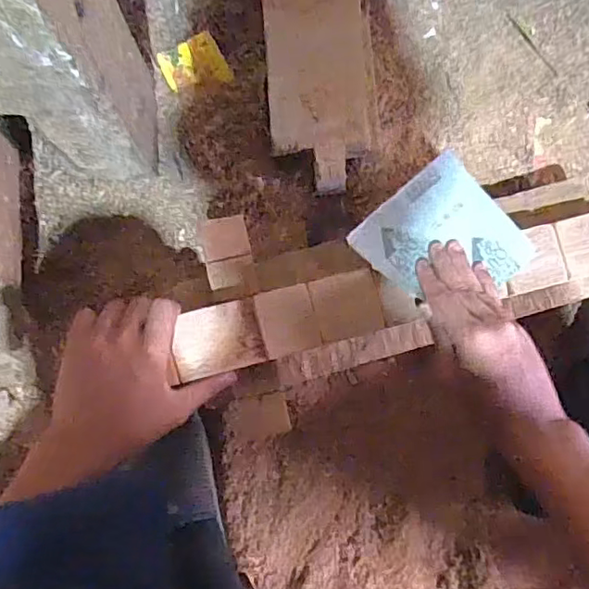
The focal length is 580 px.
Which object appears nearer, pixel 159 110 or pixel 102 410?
pixel 102 410

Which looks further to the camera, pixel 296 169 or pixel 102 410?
pixel 296 169

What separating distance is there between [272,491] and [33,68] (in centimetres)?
40.6

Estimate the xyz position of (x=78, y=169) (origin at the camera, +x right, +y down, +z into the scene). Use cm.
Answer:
(-20.5, -11.8, 54.7)

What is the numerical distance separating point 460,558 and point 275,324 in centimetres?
31.9

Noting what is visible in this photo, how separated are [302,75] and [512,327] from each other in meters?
0.307

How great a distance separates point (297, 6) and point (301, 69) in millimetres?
60

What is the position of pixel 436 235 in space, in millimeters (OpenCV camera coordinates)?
(116, -48, 473)

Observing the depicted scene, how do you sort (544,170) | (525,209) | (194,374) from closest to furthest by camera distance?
(194,374) → (525,209) → (544,170)

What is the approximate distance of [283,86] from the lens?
0.546 metres

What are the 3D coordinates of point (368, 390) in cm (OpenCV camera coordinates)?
(7.3, 9.5, 57.6)

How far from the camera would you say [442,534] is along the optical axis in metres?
0.568

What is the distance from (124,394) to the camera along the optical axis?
392mm

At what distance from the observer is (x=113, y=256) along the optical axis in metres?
0.567

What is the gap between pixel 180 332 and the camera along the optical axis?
17.20 inches

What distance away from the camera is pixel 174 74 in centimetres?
57.4

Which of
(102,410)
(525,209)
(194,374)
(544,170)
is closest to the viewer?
(102,410)

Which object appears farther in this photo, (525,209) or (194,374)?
(525,209)

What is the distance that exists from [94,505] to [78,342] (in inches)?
4.53

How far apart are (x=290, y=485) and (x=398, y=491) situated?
109 mm

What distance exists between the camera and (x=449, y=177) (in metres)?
0.472

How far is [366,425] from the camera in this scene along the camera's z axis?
0.573m

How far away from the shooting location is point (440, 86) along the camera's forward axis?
2.022ft
